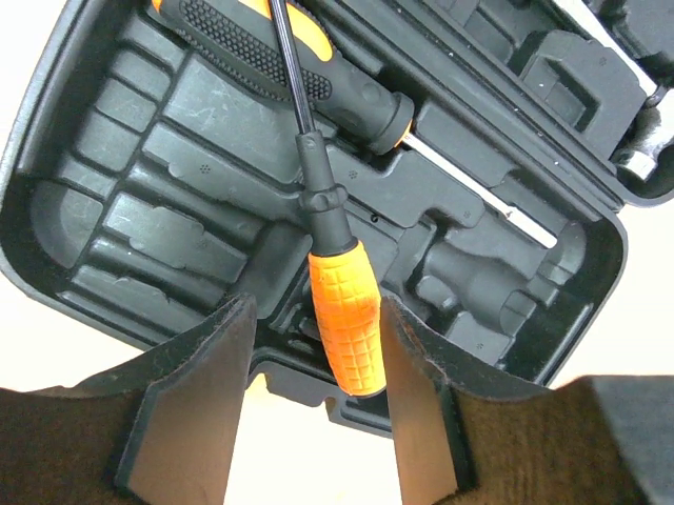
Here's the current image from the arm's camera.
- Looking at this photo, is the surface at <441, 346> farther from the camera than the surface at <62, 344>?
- No
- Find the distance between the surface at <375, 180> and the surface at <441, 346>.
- 9 cm
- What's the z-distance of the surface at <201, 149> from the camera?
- 14 cm
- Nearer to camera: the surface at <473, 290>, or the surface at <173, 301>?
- The surface at <173, 301>
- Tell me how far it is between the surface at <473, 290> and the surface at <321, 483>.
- 14 cm
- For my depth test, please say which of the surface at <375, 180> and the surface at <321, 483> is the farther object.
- The surface at <321, 483>
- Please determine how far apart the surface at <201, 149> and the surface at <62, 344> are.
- 11 cm
